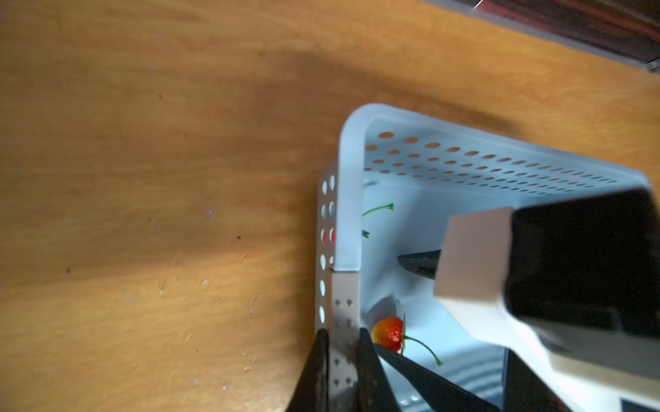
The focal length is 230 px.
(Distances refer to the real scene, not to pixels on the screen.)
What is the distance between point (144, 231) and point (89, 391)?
0.084 m

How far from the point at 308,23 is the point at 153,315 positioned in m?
0.233

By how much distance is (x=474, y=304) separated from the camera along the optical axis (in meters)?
0.069

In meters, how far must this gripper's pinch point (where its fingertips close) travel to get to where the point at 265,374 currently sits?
0.095

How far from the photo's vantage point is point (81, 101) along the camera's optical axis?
0.453ft

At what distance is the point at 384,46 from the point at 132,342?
0.289m

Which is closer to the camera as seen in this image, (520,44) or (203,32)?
(203,32)

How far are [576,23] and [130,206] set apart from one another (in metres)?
0.564

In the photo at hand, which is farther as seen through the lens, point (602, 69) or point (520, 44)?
point (602, 69)

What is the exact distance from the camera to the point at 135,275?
0.138 meters

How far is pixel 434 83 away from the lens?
24.1 cm

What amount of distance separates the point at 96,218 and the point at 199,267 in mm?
62

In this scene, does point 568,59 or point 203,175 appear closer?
point 203,175

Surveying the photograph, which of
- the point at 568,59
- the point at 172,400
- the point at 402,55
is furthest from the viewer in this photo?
the point at 568,59

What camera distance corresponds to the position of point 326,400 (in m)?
0.071

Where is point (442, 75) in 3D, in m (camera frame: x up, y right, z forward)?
(0.132, 0.116, 0.247)

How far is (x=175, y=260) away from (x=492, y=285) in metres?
0.166

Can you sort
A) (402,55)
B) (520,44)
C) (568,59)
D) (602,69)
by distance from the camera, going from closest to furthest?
(402,55), (520,44), (568,59), (602,69)

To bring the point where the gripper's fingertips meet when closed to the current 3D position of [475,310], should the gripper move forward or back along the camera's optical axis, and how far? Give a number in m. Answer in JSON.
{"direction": "back", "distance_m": 0.025}

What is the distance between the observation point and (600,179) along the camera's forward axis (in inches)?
7.38

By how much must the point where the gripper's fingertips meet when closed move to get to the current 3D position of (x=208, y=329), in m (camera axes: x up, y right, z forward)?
(-0.023, -0.081, 0.053)

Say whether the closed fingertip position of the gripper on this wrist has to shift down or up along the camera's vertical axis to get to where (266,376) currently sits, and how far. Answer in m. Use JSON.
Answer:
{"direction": "down", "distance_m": 0.057}

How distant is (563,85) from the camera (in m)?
0.331

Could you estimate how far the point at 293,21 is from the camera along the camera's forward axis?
0.630 feet

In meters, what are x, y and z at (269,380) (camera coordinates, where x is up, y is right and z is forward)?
(-0.111, -0.044, 0.157)

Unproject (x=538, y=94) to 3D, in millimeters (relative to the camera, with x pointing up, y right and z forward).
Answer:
(140, 272, 307)

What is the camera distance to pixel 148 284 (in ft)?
0.458
